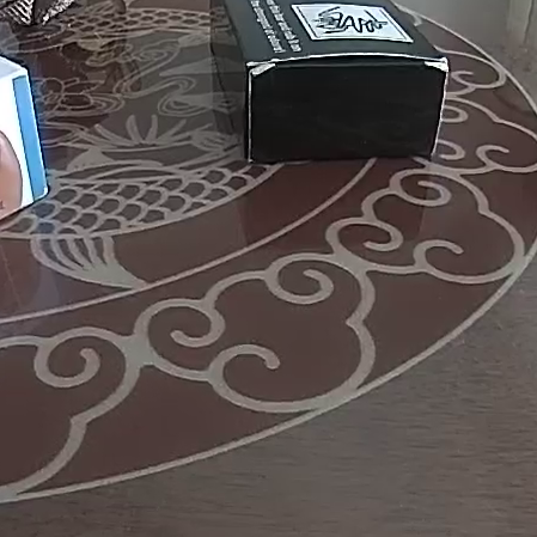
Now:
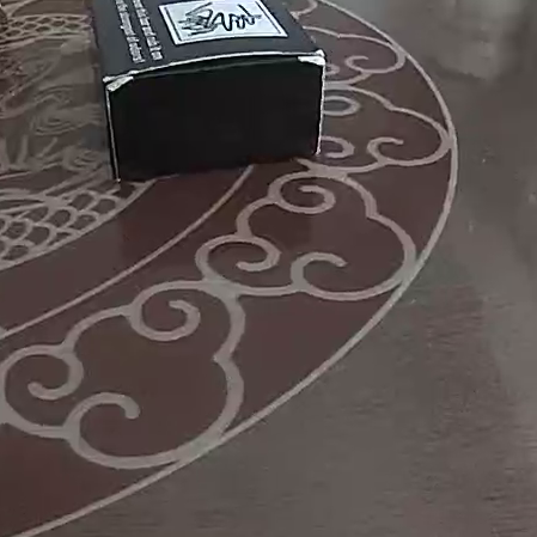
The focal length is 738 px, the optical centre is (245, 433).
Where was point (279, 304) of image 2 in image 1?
[404, 281]
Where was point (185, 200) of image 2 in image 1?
[313, 184]
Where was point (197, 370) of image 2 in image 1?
[332, 331]
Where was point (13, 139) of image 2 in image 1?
[142, 116]
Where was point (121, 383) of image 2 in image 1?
[261, 337]
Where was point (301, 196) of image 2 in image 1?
[420, 190]
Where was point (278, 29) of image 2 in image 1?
[403, 35]
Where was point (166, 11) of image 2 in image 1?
[299, 10]
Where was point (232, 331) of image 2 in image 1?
[363, 301]
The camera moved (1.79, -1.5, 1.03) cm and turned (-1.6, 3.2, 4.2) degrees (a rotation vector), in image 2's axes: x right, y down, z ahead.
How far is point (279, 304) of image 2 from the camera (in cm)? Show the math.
In image 1: (404, 281)
Lens distortion: small
Corrected for the turn = (404, 281) rotated by (1.6, -3.2, -4.2) degrees = (350, 251)
Parallax in x = 350 - 279 = 71 px
Pixels from centre = 350 - 245 = 105 px
Depth = (focal length · move right - pixels from centre · move ahead) / parallax = (738 · 1.79 - 105 · 1.03) / 71 = (1321.02 - 108.15) / 71 = 1212.87 / 71 = 17.1 cm
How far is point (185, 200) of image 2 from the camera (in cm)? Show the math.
In image 1: (313, 184)
Lens distortion: too large to triangulate
Depth by eye ≈ 18.4 cm
